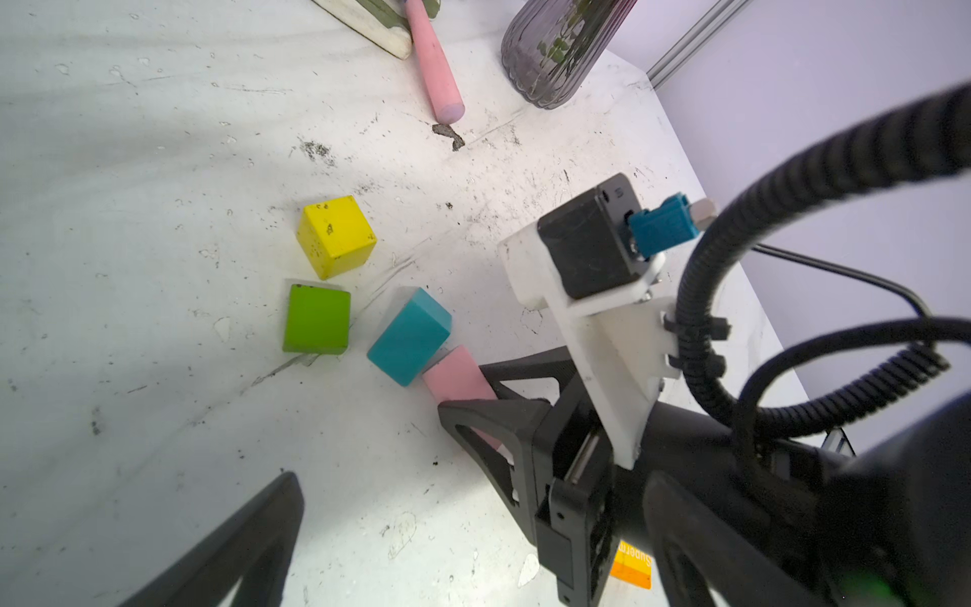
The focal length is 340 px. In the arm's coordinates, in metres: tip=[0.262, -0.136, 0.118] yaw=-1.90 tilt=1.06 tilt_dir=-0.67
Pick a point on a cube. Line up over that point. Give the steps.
Cube: pixel (335, 236)
Going straight down, the gripper lands at: (367, 498)
Offset right in the picture ≈ -0.043 m
Offset up in the picture ≈ 0.113 m
Picture right, in the arm's axes = (cos(yaw), sin(yaw)) = (cos(-1.90), sin(-1.90)) = (-0.323, -0.946)
Picture up, in the arm's axes = (-sin(yaw), cos(yaw)) = (0.946, -0.323)
Move = offset right * picture right + offset up * picture up = -0.043 * (-0.323, -0.946) + 0.113 * (0.946, -0.323) = (0.121, 0.004) m
New position = tip + move = (0.262, -0.136) + (0.121, 0.004) = (0.383, -0.132) m
Length of the move = sqrt(0.121^2 + 0.004^2) = 0.121 m
Already lined up (within 0.02 m)? 0.121 >= 0.02, so no
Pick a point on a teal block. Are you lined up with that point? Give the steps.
Teal block: pixel (416, 334)
Going straight down, the gripper lands at: (367, 498)
Offset right in the picture ≈ 0.011 m
Offset up in the picture ≈ 0.077 m
Picture right, in the arm's axes = (cos(yaw), sin(yaw)) = (cos(-1.90), sin(-1.90)) = (-0.323, -0.946)
Picture up, in the arm's axes = (-sin(yaw), cos(yaw)) = (0.946, -0.323)
Move = offset right * picture right + offset up * picture up = 0.011 * (-0.323, -0.946) + 0.077 * (0.946, -0.323) = (0.069, -0.035) m
New position = tip + move = (0.262, -0.136) + (0.069, -0.035) = (0.331, -0.171) m
Length of the move = sqrt(0.069^2 + (-0.035)^2) = 0.077 m
Lined up (within 0.02 m)? 0.077 >= 0.02, so no
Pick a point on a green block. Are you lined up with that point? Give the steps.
Green block: pixel (318, 314)
Going straight down, the gripper lands at: (367, 498)
Offset right in the picture ≈ -0.041 m
Offset up in the picture ≈ 0.078 m
Picture right, in the arm's axes = (cos(yaw), sin(yaw)) = (cos(-1.90), sin(-1.90)) = (-0.323, -0.946)
Picture up, in the arm's axes = (-sin(yaw), cos(yaw)) = (0.946, -0.323)
Move = offset right * picture right + offset up * picture up = -0.041 * (-0.323, -0.946) + 0.078 * (0.946, -0.323) = (0.087, 0.014) m
New position = tip + move = (0.262, -0.136) + (0.087, 0.014) = (0.349, -0.122) m
Length of the move = sqrt(0.087^2 + 0.014^2) = 0.088 m
Lined up (within 0.02 m)? 0.088 >= 0.02, so no
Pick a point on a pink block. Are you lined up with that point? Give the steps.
Pink block: pixel (453, 380)
Going straight down, the gripper lands at: (367, 498)
Offset right in the picture ≈ 0.038 m
Offset up in the picture ≈ 0.058 m
Picture right, in the arm's axes = (cos(yaw), sin(yaw)) = (cos(-1.90), sin(-1.90)) = (-0.323, -0.946)
Picture up, in the arm's axes = (-sin(yaw), cos(yaw)) = (0.946, -0.323)
Move = offset right * picture right + offset up * picture up = 0.038 * (-0.323, -0.946) + 0.058 * (0.946, -0.323) = (0.043, -0.055) m
New position = tip + move = (0.262, -0.136) + (0.043, -0.055) = (0.305, -0.191) m
Length of the move = sqrt(0.043^2 + (-0.055)^2) = 0.070 m
Lined up (within 0.02 m)? 0.070 >= 0.02, so no
